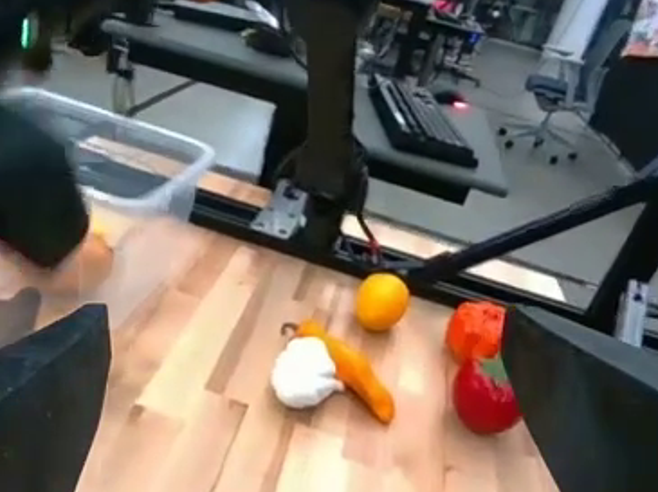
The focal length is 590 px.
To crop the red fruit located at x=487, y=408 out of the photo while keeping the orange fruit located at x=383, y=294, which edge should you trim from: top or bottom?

bottom

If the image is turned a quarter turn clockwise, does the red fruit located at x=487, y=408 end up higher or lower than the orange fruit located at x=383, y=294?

lower

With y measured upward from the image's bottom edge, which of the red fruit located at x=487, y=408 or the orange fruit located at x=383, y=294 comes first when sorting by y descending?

the orange fruit

